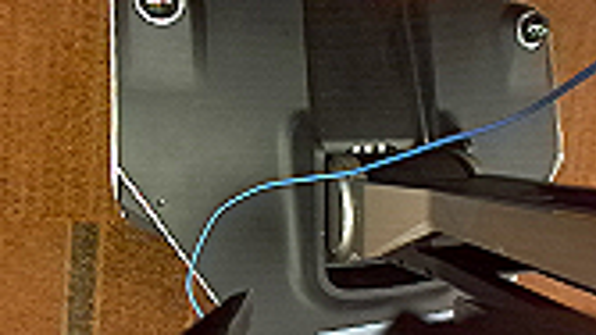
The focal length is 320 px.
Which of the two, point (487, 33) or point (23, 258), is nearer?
point (487, 33)

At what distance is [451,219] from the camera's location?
22.7 cm

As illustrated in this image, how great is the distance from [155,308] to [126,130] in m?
0.457

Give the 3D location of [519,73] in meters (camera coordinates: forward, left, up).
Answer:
(0.507, -0.348, 0.149)

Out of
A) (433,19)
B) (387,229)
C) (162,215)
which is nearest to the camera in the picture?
(387,229)

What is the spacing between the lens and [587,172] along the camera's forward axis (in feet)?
3.105

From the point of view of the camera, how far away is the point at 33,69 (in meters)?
0.592

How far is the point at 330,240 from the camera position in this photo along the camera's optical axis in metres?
0.361

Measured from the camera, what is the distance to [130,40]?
1.223 ft

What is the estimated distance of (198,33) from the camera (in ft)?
1.284

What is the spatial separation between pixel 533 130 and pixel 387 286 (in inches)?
13.95

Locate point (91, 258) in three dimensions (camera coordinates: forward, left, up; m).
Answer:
(0.632, 0.402, -0.178)

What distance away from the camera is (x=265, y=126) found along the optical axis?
400mm

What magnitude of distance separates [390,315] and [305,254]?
0.141 metres

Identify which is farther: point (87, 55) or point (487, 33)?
point (87, 55)

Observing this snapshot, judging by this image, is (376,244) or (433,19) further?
(433,19)

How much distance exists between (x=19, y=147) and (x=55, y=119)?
0.079m

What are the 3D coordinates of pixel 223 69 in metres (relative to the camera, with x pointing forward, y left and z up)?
(0.397, 0.092, 0.120)

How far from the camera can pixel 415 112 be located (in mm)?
487

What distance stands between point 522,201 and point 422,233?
8.0cm

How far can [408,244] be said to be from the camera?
27.4 centimetres

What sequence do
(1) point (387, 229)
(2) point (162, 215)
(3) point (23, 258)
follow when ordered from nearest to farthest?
(1) point (387, 229)
(2) point (162, 215)
(3) point (23, 258)

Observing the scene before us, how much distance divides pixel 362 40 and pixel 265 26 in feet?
0.506
